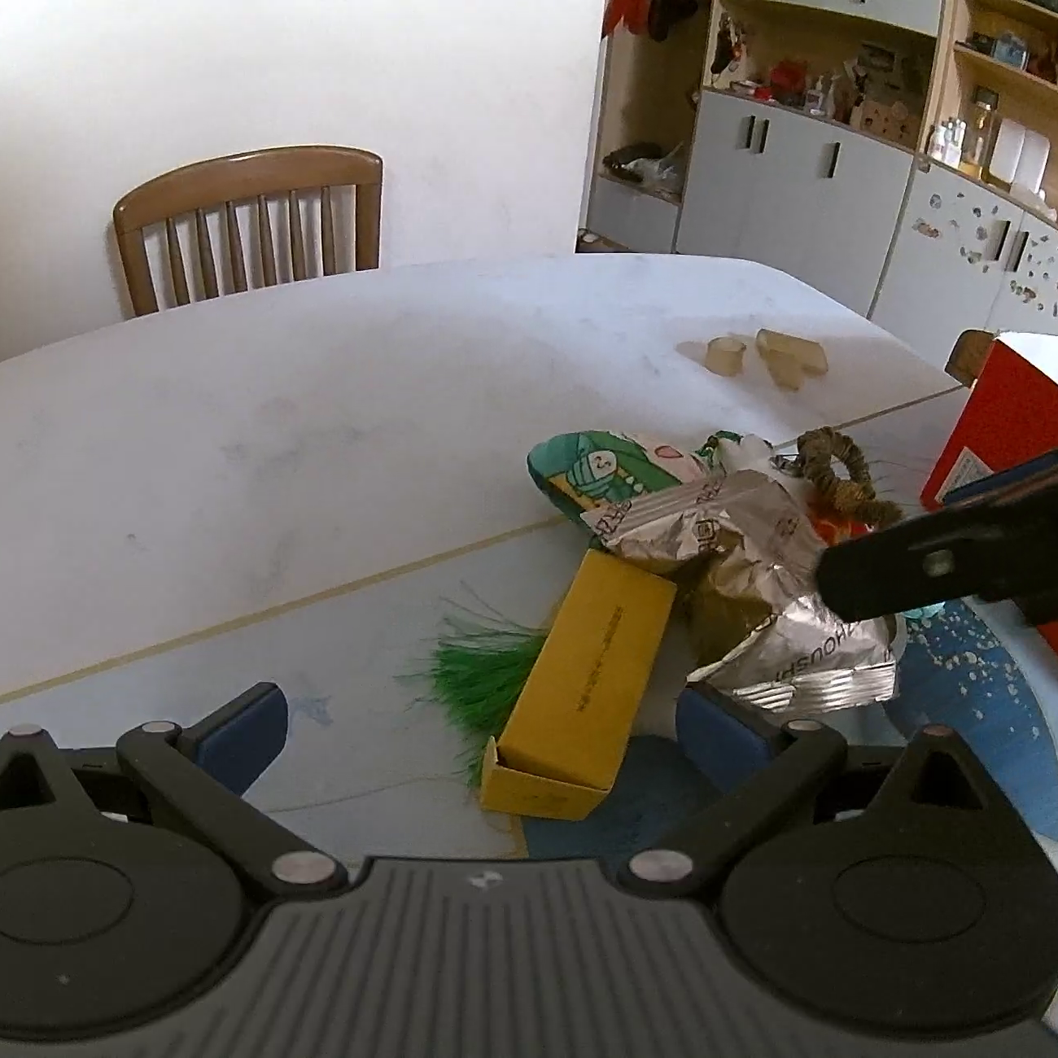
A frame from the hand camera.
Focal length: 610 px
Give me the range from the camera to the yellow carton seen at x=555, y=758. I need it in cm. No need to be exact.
The depth is 14cm.

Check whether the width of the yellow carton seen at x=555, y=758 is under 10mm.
nope

